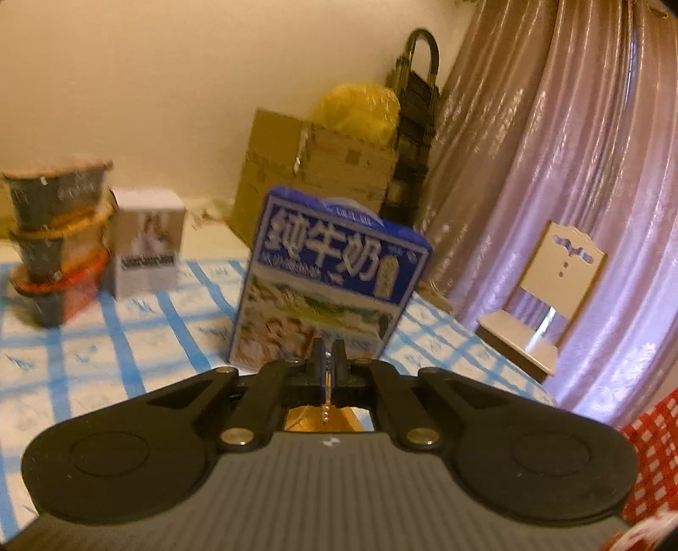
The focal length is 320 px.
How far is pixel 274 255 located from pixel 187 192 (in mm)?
865

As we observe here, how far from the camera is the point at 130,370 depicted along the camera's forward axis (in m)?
0.369

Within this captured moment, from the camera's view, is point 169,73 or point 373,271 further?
point 169,73

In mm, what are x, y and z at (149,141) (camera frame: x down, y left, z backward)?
(-432, 617, -885)

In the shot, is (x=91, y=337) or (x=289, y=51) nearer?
(x=91, y=337)

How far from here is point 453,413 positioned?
0.068 metres

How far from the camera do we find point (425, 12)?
1.322 meters

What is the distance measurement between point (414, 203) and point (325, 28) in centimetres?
114.6

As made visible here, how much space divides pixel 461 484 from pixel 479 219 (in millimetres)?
1779

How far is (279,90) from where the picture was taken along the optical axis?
1.116 m

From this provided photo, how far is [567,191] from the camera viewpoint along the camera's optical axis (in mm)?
1233

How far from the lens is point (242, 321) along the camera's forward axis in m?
0.436

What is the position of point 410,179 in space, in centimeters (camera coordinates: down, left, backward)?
(-52.6, -47.3, -177.2)

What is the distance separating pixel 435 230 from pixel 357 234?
1.535 metres

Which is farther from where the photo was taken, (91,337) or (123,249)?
(123,249)

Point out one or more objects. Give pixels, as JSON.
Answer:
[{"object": "thin silver chain necklace", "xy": [325, 413]}]

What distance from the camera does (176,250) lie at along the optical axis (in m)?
0.543

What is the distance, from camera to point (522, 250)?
1425 millimetres
